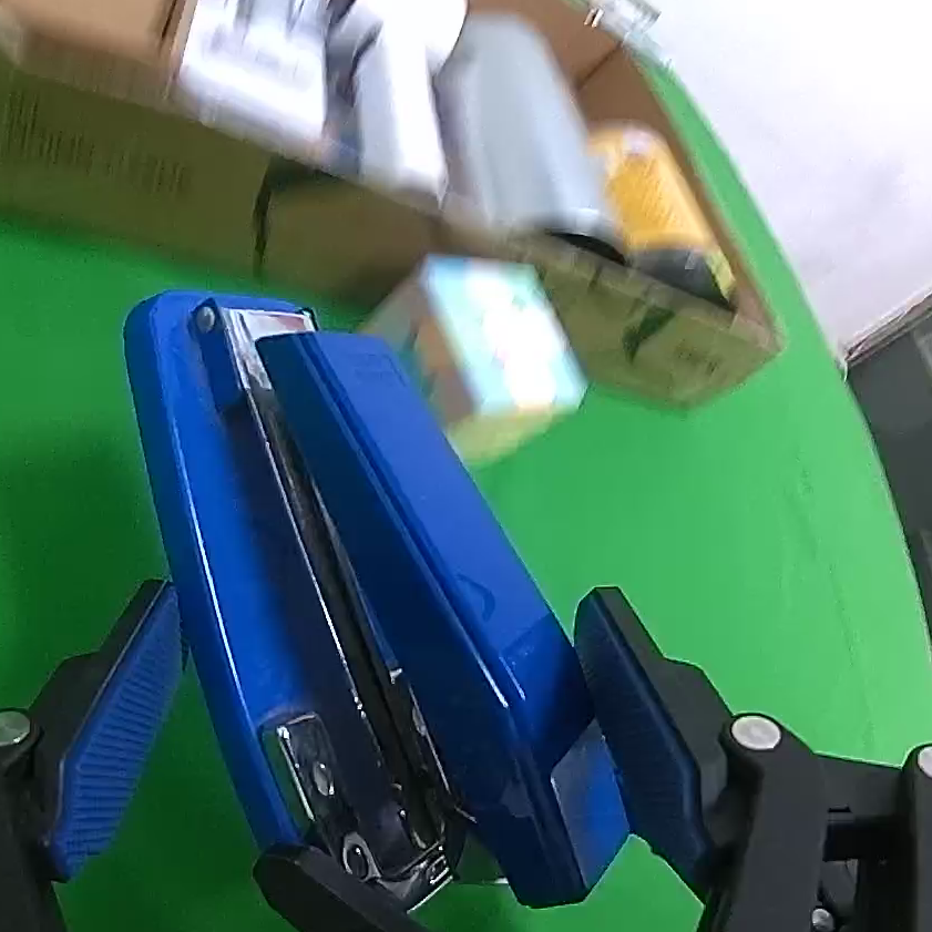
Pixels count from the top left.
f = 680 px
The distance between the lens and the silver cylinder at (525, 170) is 10.2in.
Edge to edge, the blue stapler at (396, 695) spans 2.3in.
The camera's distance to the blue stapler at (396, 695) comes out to 4.4in.
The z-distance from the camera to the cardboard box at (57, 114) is 7.2in.
